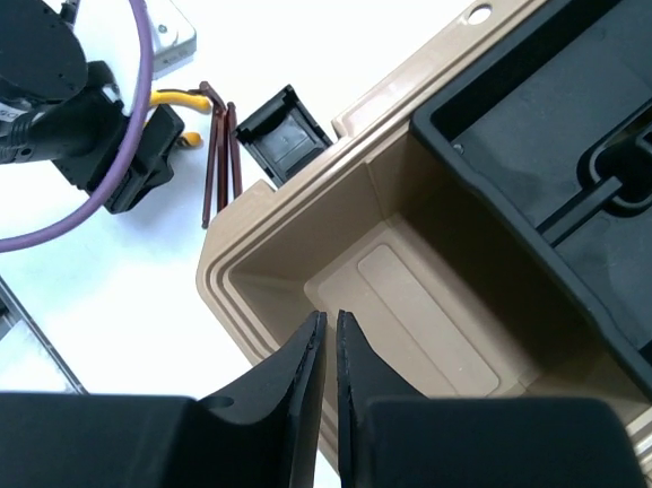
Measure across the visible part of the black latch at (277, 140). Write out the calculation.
Actual size ≈ 4.5 cm
Endpoints: (255, 159), (309, 114)
Size in pixels = √((309 − 255)² + (159 − 114)²) = 70 px
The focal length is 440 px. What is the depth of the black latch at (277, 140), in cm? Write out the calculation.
Depth = focal length × actual size ÷ size in pixels = 440 × 4.5 ÷ 70 = 28.3 cm
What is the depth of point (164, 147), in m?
0.33
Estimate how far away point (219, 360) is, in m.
0.43
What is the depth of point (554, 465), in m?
0.03
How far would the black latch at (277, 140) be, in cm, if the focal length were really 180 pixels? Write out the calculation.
Depth = focal length × actual size ÷ size in pixels = 180 × 4.5 ÷ 70 = 11.6 cm
